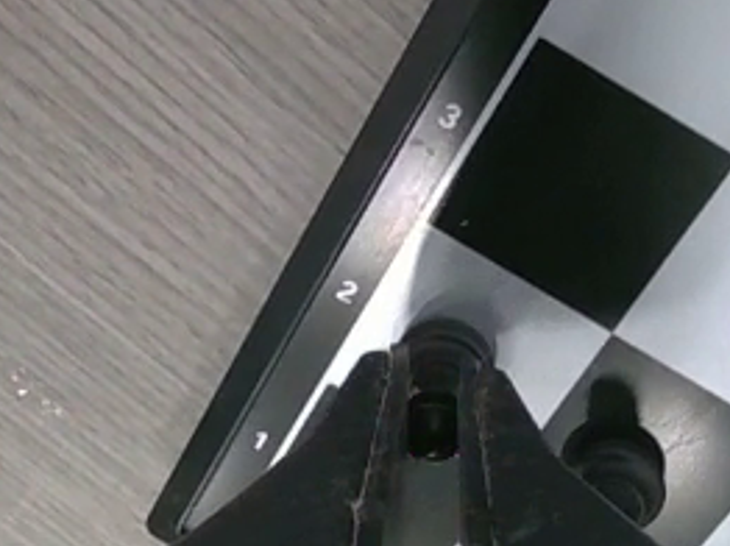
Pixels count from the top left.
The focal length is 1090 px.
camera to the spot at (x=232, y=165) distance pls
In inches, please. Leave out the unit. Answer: 7.0
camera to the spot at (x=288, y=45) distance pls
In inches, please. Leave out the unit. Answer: 6.6
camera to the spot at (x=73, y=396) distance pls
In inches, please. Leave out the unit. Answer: 8.0
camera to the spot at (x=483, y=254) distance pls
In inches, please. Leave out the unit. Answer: 6.1
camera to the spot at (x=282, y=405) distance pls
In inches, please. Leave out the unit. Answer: 6.9
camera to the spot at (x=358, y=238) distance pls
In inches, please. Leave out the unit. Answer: 6.3
